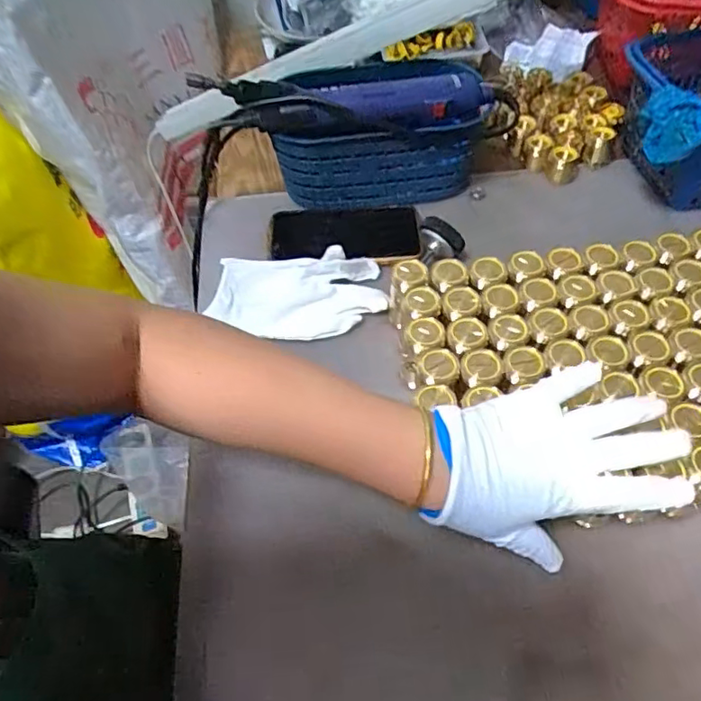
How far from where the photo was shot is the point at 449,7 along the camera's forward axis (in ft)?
1.892

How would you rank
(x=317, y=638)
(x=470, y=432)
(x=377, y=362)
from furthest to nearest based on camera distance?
(x=377, y=362), (x=317, y=638), (x=470, y=432)

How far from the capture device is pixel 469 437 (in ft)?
1.122

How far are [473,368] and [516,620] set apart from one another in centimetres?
17.2

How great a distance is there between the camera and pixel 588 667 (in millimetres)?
368

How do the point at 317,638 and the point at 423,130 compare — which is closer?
the point at 317,638

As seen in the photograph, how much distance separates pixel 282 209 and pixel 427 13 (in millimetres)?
243

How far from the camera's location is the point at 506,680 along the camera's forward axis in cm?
36.5

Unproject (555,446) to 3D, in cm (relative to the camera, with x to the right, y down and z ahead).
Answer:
(12.8, 6.0, 36.4)

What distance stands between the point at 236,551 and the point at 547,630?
216 mm

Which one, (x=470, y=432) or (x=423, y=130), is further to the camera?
(x=423, y=130)

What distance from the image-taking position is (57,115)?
660 mm

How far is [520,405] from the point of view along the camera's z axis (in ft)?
1.220

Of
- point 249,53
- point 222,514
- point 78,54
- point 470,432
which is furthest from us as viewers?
point 249,53

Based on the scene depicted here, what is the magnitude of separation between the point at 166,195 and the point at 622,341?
63.6 cm

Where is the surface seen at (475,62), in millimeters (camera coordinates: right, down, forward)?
(157, -362, 734)

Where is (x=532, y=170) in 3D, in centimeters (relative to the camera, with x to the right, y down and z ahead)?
(19.8, -19.6, 63.7)

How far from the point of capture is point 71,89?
687 millimetres

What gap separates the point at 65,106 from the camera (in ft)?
2.195

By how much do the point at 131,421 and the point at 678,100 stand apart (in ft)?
3.200

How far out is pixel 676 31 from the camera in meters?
0.641

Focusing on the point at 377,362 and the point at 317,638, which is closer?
the point at 317,638

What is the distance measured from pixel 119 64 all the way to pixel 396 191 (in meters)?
0.422
